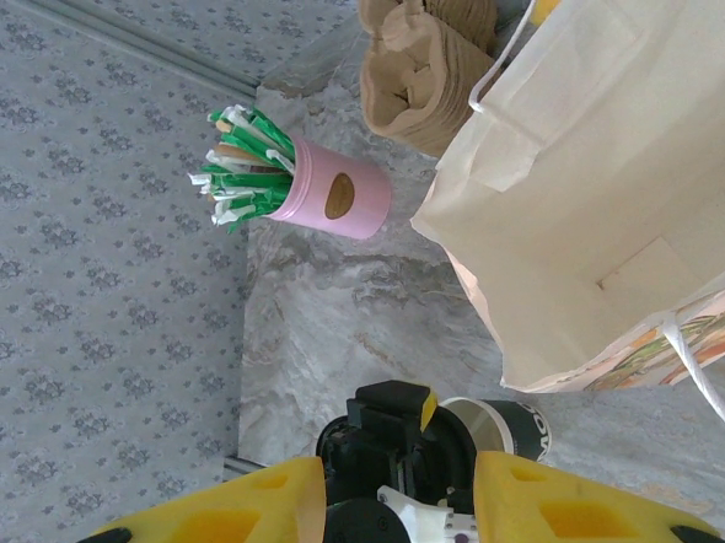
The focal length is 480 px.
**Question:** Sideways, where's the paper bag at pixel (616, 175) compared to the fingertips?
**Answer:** Right: 14.7 centimeters

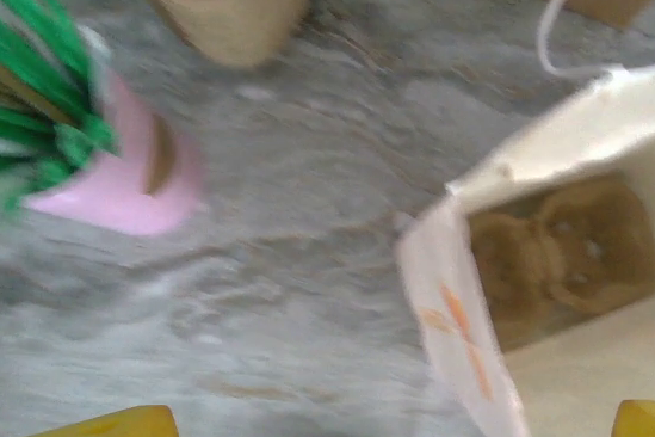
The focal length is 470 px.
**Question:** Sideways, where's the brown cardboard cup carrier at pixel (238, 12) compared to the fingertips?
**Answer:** Left: 10.5 centimeters

